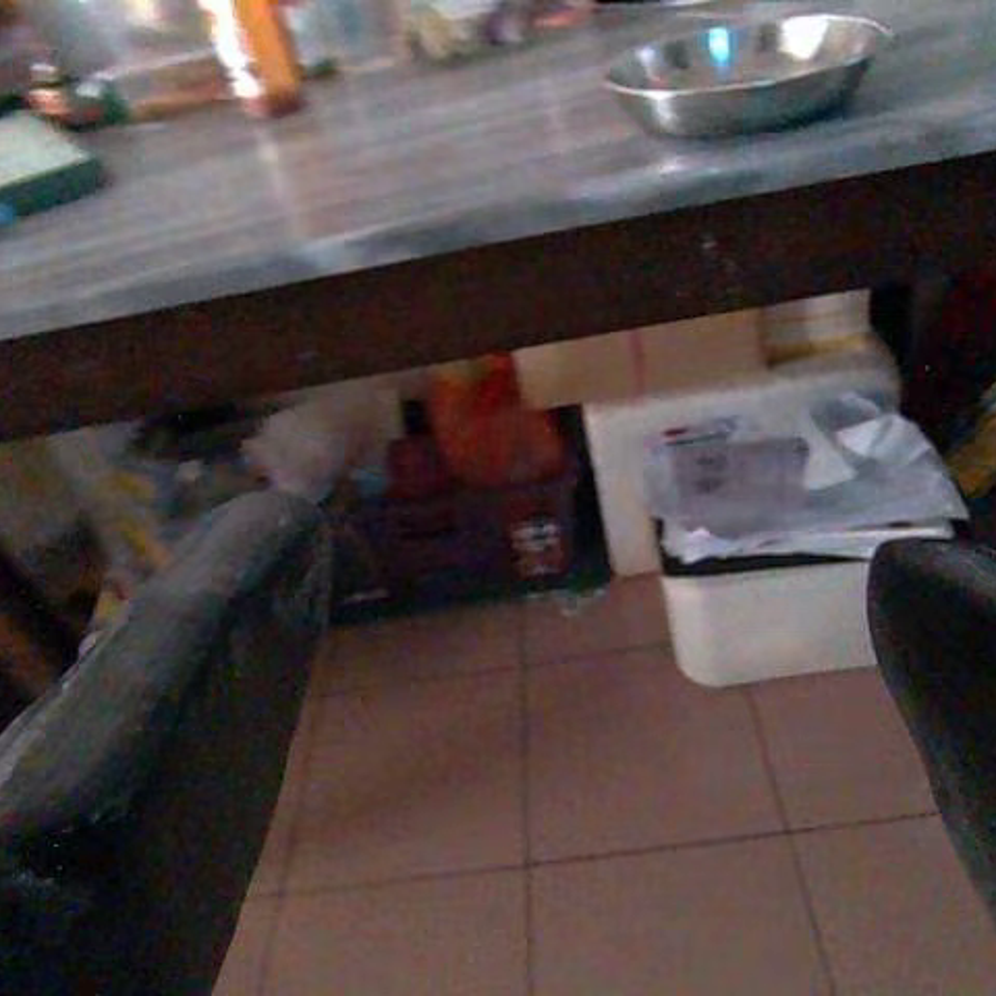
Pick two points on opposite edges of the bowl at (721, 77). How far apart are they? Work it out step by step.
True size ≈ 12.8 cm
Edges: (611, 90), (867, 60)
Size in pixels = √((867 − 611)² + (90 − 60)²) = 258 px
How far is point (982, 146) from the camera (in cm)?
40.3
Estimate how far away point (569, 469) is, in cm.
111.1
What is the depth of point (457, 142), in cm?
52.4
